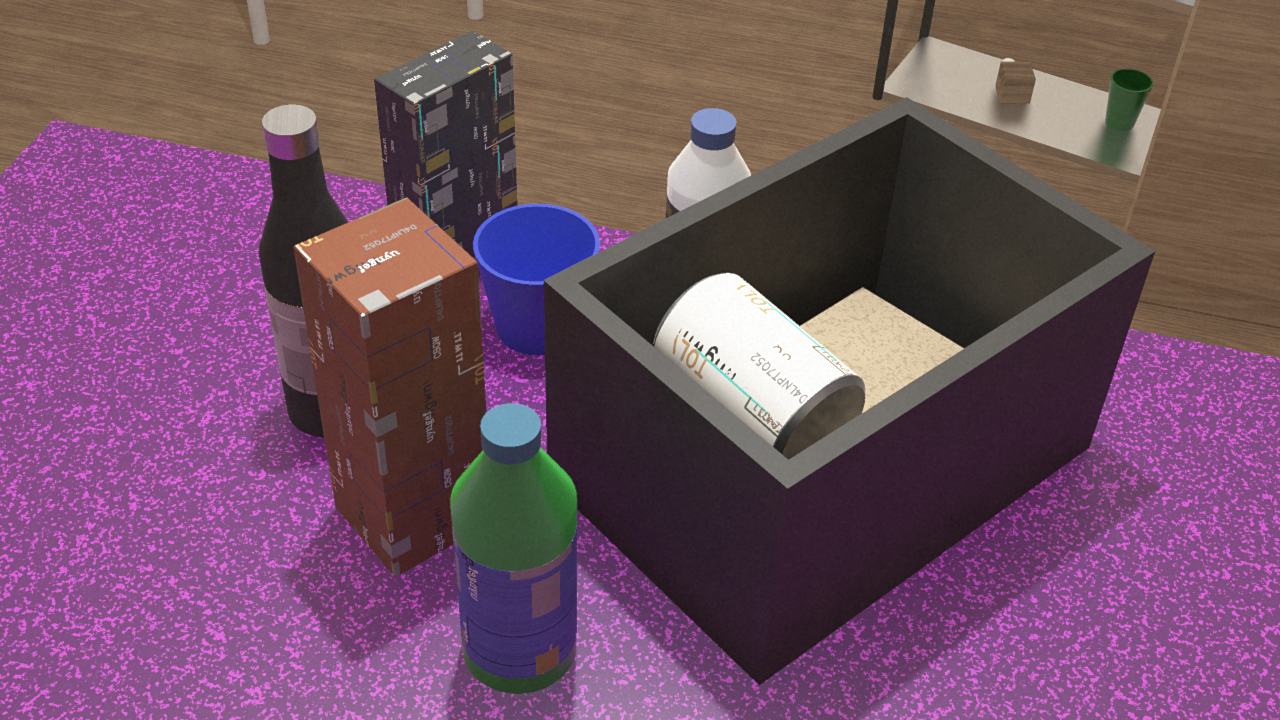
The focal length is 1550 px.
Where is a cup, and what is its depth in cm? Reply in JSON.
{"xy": [528, 257], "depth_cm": 109.9}
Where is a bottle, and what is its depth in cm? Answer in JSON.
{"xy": [515, 557], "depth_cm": 79.6}
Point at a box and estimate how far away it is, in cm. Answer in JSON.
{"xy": [451, 134], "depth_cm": 103.5}
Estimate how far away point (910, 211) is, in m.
1.05
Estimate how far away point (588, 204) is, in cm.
241.4
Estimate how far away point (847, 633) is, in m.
0.92
